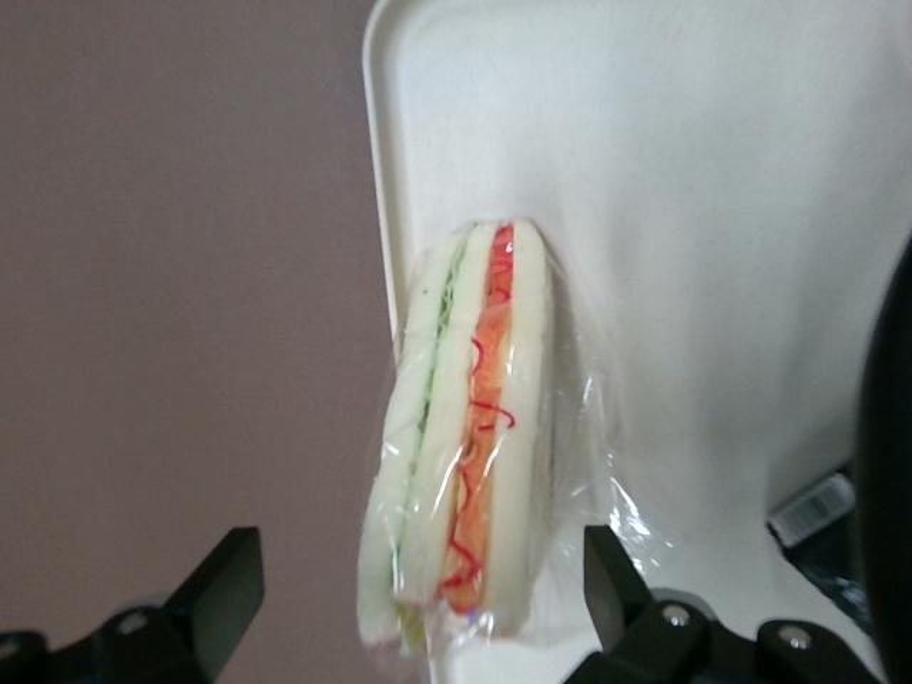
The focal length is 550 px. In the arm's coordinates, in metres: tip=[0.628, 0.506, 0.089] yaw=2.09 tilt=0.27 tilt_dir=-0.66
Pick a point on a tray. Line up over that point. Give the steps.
Tray: pixel (704, 156)
Going straight down, the gripper lands at: (428, 530)
Error right in the image ≈ 0.079 m
Error up in the image ≈ 0.106 m
Image right, in the arm's axes = (cos(yaw), sin(yaw)) = (cos(2.09), sin(2.09)) = (-0.496, 0.868)
Image up, in the arm's axes = (-sin(yaw), cos(yaw)) = (-0.868, -0.496)
Move = error right × image right + error up × image up = 0.079 × (-0.496, 0.868) + 0.106 × (-0.868, -0.496) = (-0.131, 0.016) m
Target = tip + move = (0.628, 0.506) + (-0.131, 0.016) = (0.497, 0.522) m
Length of the move = √((-0.131)² + 0.016²) = 0.132 m
Lined up to begin with (within 0.02 m)? 0.132 ≥ 0.02, so no
